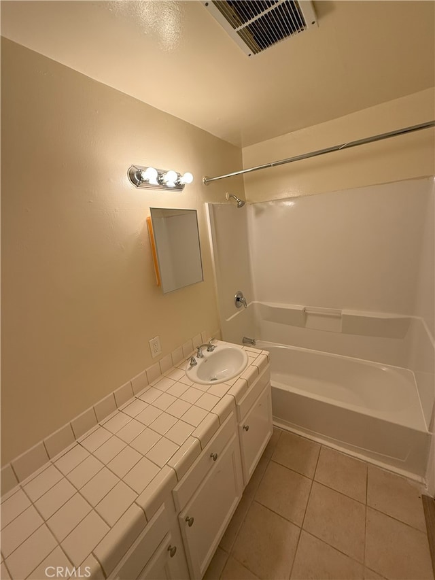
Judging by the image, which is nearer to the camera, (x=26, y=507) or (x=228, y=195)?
(x=26, y=507)

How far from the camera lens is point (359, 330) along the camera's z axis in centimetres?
199

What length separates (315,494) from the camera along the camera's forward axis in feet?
4.60

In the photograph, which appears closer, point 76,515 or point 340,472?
point 76,515

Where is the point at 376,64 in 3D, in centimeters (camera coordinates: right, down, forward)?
(81, -114, 115)

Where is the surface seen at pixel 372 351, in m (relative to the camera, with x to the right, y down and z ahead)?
(1.35, 0.53, 1.98)

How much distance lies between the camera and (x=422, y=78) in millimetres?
1298

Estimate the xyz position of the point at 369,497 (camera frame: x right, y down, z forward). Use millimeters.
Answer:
(905, 1235, 1353)

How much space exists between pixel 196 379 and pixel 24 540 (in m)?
0.80

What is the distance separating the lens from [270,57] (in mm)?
1019

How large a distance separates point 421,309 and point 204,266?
1.62 m

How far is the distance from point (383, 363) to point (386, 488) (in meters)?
0.90

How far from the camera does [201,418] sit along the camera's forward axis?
1.03 metres

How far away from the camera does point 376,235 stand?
178 centimetres

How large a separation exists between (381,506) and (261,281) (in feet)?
5.87

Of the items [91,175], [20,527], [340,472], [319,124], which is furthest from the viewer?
[319,124]

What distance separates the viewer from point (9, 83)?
793 millimetres

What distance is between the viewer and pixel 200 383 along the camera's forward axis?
4.15 feet

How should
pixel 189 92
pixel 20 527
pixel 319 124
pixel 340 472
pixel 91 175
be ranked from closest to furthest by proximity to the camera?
pixel 20 527, pixel 91 175, pixel 189 92, pixel 340 472, pixel 319 124

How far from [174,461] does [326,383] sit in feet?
5.73

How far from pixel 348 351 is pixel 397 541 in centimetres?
121

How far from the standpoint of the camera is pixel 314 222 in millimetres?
1992

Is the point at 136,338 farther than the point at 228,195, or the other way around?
the point at 228,195
